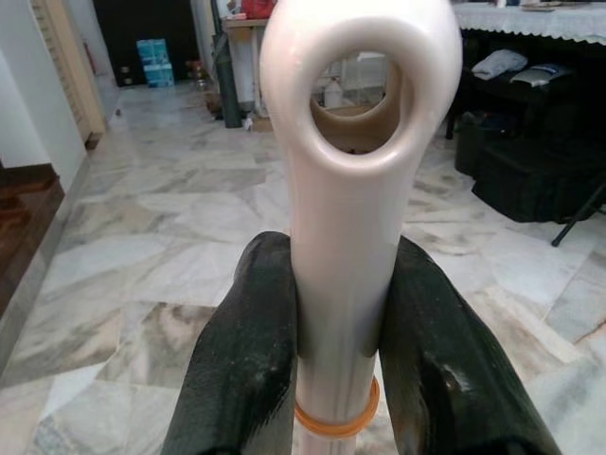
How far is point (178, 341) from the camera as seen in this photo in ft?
3.717

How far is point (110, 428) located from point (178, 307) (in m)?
0.402

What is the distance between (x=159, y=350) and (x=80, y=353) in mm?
235

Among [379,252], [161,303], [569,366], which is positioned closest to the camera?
[379,252]

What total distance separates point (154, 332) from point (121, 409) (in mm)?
249

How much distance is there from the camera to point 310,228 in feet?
0.220

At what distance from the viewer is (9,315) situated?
3.769ft

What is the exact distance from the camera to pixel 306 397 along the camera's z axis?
9.5 cm

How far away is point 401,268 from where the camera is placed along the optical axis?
0.079 metres

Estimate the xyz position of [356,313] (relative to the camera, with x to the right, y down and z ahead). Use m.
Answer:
(0.009, 0.017, 0.076)

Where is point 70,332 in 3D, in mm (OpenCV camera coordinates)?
(-742, 327, 1186)

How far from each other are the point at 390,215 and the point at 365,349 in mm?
35

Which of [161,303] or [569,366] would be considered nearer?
[569,366]

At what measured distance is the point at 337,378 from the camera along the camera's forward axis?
0.089 meters

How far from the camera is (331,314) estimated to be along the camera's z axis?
0.248 ft

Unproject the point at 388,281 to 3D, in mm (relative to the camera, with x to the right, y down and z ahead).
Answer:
(16, 11, 77)

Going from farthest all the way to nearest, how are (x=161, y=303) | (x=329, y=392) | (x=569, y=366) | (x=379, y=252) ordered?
(x=161, y=303)
(x=569, y=366)
(x=329, y=392)
(x=379, y=252)

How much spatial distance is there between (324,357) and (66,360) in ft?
4.207

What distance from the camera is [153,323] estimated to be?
120.0cm

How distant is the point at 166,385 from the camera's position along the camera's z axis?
1.014m

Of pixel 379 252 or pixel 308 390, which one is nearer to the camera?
pixel 379 252

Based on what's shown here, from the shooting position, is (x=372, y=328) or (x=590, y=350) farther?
(x=590, y=350)

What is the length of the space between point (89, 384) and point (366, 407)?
1169mm
